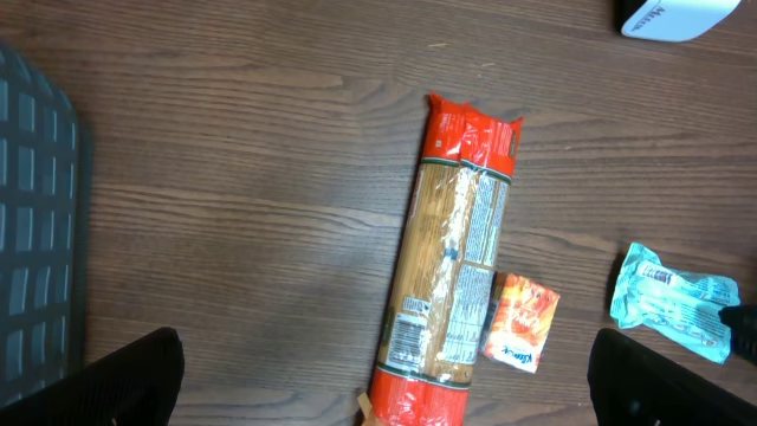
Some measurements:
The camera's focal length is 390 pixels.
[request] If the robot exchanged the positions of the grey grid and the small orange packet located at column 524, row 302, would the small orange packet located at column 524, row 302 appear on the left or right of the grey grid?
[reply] left
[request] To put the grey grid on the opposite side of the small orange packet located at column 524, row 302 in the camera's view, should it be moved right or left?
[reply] right
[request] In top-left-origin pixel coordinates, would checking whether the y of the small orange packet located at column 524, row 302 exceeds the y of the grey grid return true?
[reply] yes
